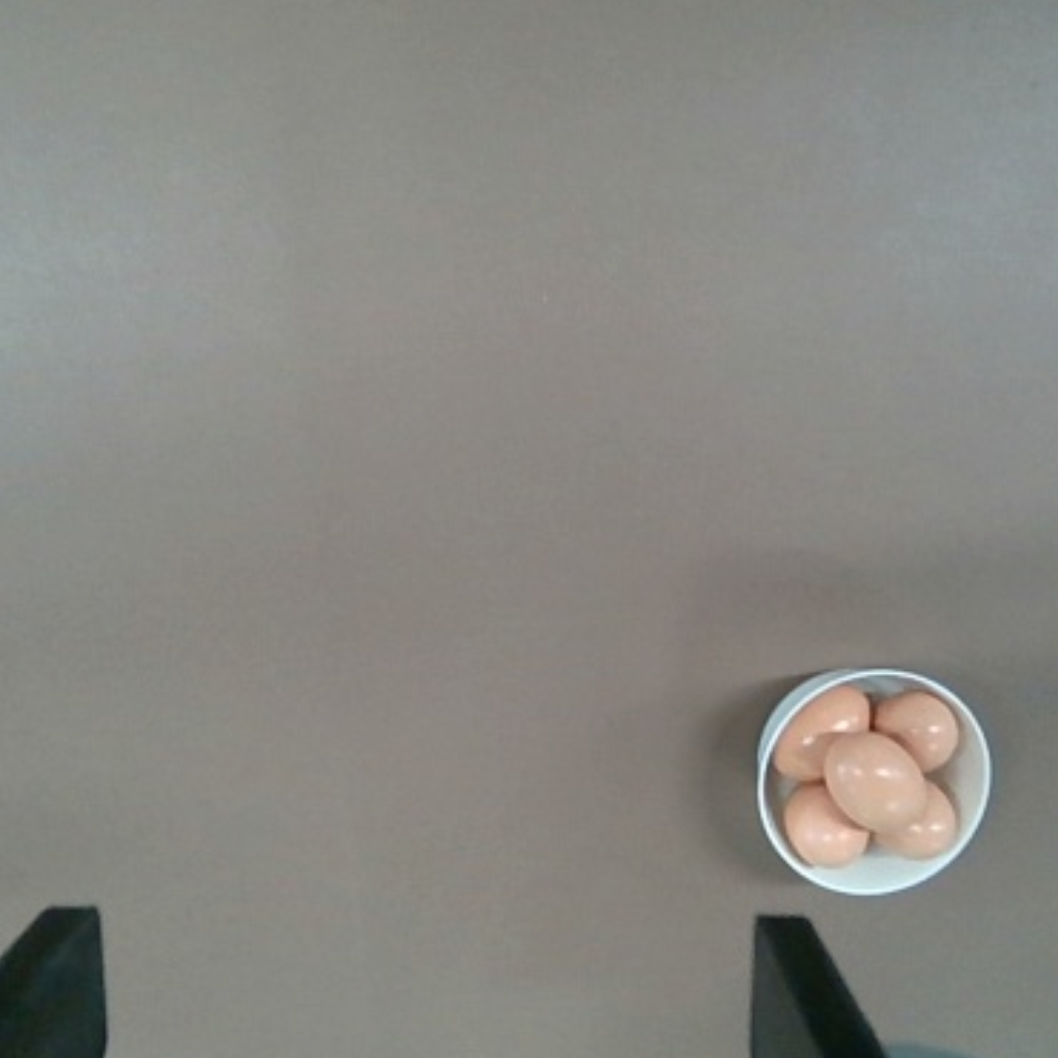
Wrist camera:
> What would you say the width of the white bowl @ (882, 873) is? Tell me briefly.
For the white bowl @ (882, 873), the width is 11.6 cm.
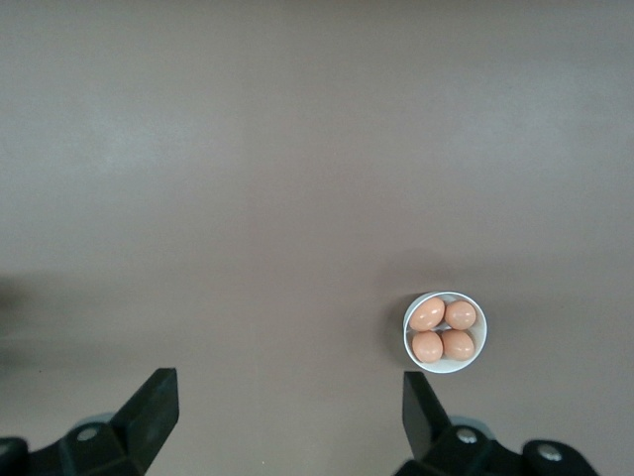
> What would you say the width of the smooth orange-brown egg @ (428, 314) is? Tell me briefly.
For the smooth orange-brown egg @ (428, 314), the width is 3.5 cm.
